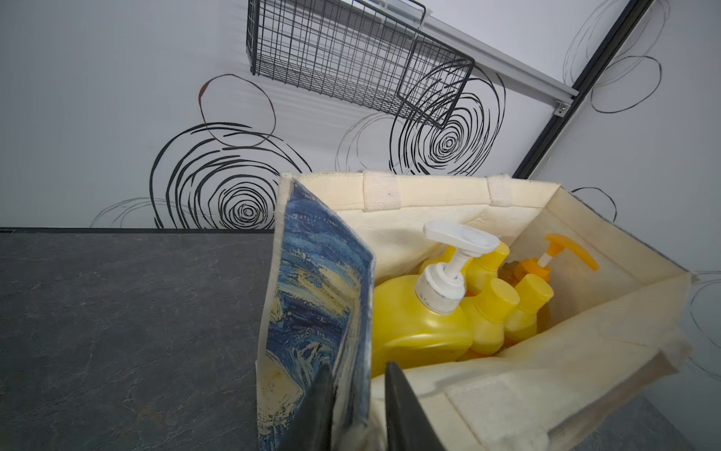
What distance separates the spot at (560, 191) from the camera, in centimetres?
Approx. 31.8cm
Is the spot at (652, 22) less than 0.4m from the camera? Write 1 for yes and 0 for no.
0
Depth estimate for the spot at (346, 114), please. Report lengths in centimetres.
Approx. 50.5cm
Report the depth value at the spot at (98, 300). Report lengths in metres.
Approx. 0.344m
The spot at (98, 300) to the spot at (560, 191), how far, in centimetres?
Approx. 62.5cm
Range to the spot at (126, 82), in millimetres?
Approx. 366mm
